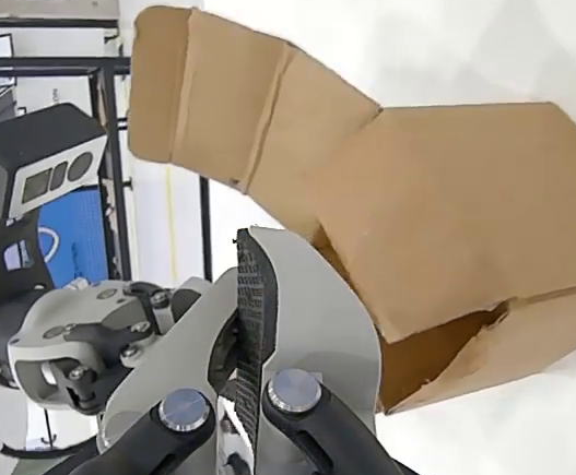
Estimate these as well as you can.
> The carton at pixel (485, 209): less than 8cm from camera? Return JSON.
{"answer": false}
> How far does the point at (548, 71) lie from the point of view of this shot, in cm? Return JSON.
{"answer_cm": 21.1}
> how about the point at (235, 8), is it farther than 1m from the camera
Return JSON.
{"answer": false}
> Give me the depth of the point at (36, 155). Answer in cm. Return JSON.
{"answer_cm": 22.8}
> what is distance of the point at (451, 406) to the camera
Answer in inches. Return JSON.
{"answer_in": 11.5}
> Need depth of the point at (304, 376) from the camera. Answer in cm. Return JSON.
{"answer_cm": 8.1}
